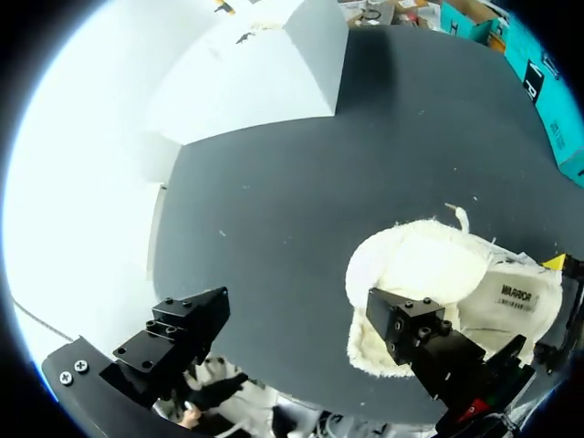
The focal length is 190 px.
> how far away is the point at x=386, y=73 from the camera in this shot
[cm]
19.0 centimeters
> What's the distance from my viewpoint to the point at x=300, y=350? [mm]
188 millimeters
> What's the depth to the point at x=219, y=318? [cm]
8.8 centimeters
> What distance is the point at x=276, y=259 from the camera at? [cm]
21.6 centimeters
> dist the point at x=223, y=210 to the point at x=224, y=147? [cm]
11.0 centimeters
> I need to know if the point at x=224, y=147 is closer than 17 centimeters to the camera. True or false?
false
